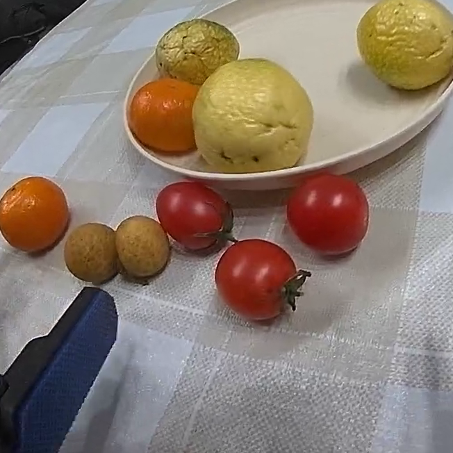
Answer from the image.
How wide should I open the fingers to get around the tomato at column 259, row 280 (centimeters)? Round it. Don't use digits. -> three centimetres
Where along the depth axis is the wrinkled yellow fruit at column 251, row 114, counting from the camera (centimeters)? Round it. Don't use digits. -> seventeen centimetres
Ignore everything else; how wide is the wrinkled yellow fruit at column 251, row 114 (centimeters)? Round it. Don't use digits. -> five centimetres
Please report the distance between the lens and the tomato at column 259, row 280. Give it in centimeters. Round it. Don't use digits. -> fifteen centimetres
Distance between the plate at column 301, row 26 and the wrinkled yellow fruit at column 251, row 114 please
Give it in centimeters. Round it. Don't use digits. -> fifteen centimetres
